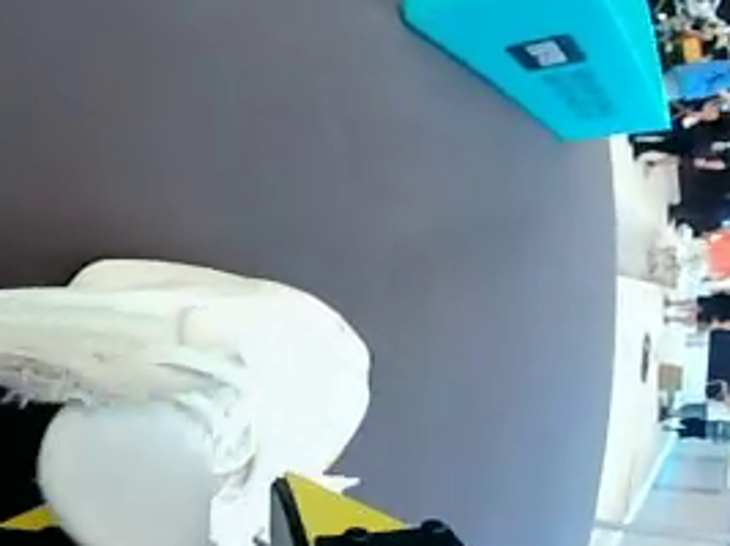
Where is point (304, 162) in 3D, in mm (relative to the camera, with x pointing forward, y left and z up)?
(290, 30, 56)

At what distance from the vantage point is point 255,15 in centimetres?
26.4

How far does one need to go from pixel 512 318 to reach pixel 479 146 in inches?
6.10

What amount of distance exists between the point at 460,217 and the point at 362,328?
0.471 ft

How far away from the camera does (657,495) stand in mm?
5142

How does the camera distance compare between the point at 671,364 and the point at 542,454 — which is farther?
the point at 671,364

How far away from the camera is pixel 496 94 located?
0.50 metres

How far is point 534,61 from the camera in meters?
0.43

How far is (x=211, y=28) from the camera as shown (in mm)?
242

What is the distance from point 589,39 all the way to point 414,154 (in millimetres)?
170

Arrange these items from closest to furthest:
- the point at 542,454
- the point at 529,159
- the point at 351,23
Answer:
the point at 351,23 < the point at 529,159 < the point at 542,454

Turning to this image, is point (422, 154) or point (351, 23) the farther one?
point (422, 154)

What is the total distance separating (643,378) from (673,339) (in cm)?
97.5

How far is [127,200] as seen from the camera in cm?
20.7

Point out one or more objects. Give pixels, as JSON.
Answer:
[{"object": "tongue", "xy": [113, 473]}]

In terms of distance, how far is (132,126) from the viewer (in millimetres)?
209

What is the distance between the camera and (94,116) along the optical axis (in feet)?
0.64

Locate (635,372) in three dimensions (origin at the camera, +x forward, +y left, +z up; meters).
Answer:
(4.951, -2.597, -0.903)
